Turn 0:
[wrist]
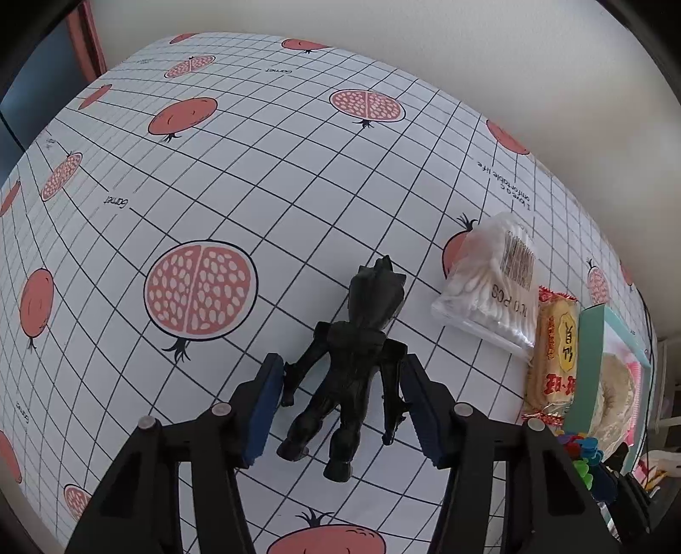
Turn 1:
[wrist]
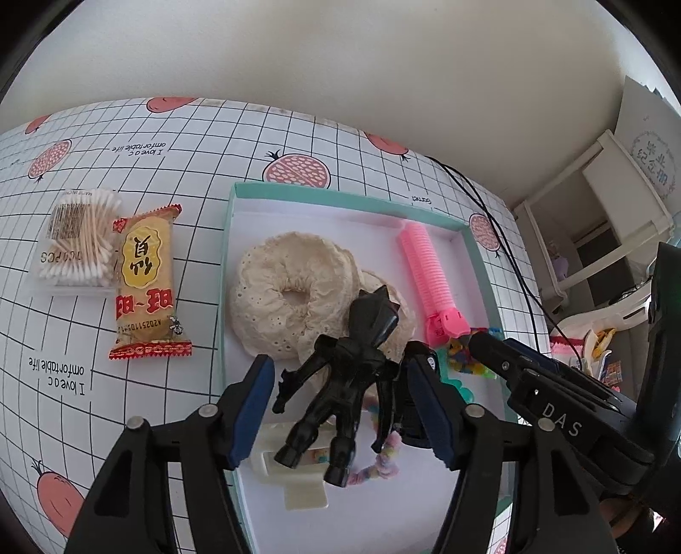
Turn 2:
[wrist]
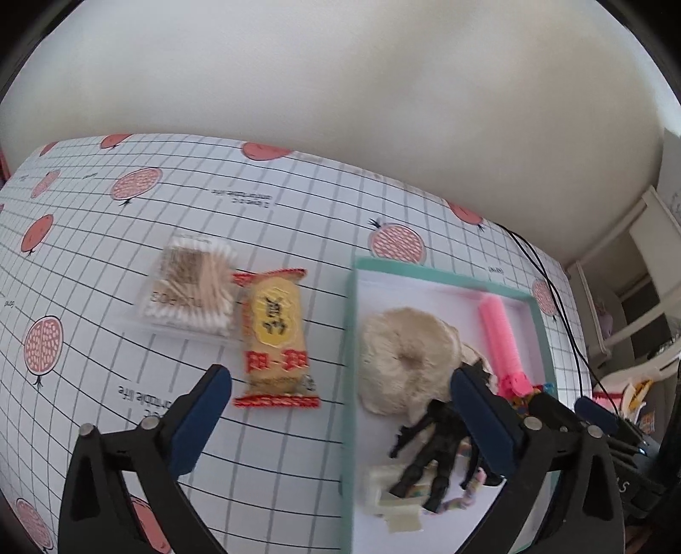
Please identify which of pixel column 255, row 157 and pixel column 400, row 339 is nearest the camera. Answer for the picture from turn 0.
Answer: When pixel column 255, row 157 and pixel column 400, row 339 are compared by distance to the camera, the closer is pixel column 400, row 339.
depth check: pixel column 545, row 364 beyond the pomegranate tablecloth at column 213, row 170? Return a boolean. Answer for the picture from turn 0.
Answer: False
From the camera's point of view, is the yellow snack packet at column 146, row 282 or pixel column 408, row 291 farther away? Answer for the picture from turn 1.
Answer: Seen from the camera, of pixel column 408, row 291 and the yellow snack packet at column 146, row 282 the further one is pixel column 408, row 291.
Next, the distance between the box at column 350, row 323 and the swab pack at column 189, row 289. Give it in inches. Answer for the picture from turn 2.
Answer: The swab pack at column 189, row 289 lies at a distance from the box at column 350, row 323 of about 4.6 inches.
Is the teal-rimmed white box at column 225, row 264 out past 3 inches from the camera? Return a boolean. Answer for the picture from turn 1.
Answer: True
